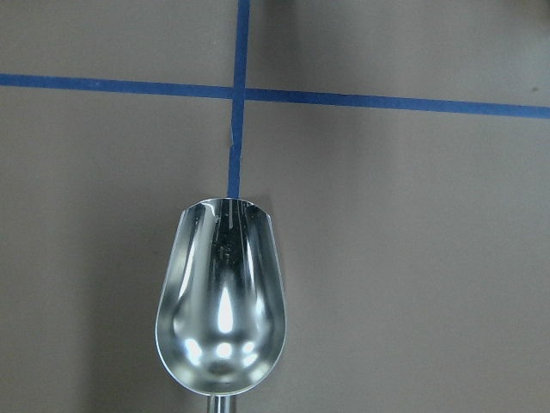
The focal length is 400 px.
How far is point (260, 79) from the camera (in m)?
0.336
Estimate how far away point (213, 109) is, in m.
0.334
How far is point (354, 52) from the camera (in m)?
0.339
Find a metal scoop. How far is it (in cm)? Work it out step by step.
Pixel: (220, 329)
Edges: (206, 394), (247, 202)
Apparent size = √((247 - 206)² + (394 - 202)²) = 196 px
Actual size ≈ 14.8 cm
Distance from the camera = focal length · actual size / apparent size = 400 · 14.8 / 196 = 30.2 cm
